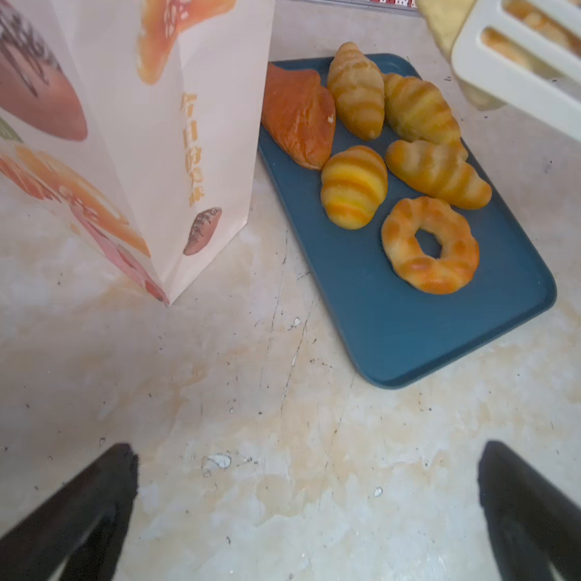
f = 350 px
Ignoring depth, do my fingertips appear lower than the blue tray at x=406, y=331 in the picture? yes
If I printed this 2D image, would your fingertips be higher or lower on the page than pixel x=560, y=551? higher
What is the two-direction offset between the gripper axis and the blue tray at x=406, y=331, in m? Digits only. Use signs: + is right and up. (0.098, -0.120)
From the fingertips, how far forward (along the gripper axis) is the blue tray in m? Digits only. 0.214
